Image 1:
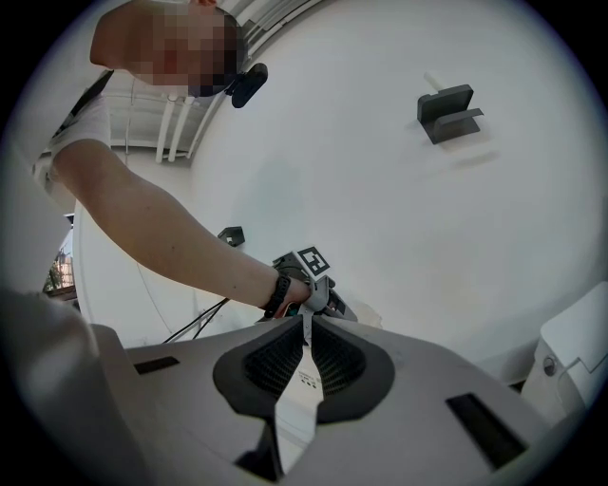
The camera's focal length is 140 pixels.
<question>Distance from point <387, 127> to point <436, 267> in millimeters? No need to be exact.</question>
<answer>The straight-line distance between point <436, 267> and point <387, 127> is 461 mm.</answer>
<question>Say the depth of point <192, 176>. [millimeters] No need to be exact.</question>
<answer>As far as I can tell, point <192, 176> is 1610 mm from the camera.</answer>
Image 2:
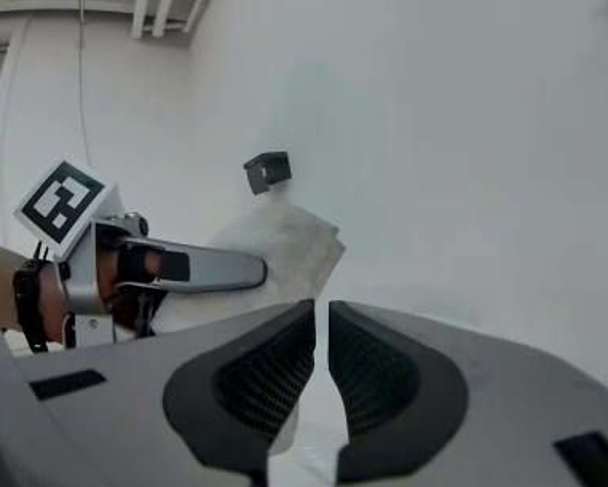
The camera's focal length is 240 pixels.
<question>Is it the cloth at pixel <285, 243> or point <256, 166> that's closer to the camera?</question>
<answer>Of point <256, 166> and the cloth at pixel <285, 243>, the one nearer the lens is the cloth at pixel <285, 243>.</answer>
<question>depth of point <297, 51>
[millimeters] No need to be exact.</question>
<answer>In camera coordinates, point <297, 51> has a depth of 688 mm.</answer>
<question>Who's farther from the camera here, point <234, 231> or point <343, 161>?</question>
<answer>Between point <234, 231> and point <343, 161>, the more distant from the lens is point <343, 161>.</answer>
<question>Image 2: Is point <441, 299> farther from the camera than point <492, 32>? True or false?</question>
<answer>True.</answer>
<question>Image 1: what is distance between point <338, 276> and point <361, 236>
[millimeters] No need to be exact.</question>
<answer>A straight line from point <338, 276> to point <361, 236> would be 172 mm long.</answer>
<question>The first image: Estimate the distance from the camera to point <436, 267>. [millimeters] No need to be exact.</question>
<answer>Looking through the camera, point <436, 267> is about 322 mm away.</answer>
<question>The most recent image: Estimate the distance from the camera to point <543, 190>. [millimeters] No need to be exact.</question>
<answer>The camera is separated from point <543, 190> by 320 mm.</answer>
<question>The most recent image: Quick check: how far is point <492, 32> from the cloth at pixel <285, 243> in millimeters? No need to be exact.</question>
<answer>The actual distance between point <492, 32> and the cloth at pixel <285, 243> is close to 564 mm.</answer>
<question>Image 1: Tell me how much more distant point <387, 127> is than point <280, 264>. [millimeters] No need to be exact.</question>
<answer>The additional distance from the camera to point <387, 127>, beyond point <280, 264>, is 69 mm.</answer>
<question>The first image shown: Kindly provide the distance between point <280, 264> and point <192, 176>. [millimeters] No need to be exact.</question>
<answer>Point <280, 264> and point <192, 176> sit about 2268 mm from each other.</answer>
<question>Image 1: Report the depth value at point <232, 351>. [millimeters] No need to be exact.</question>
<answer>The distance between the lens and point <232, 351> is 56 mm.</answer>
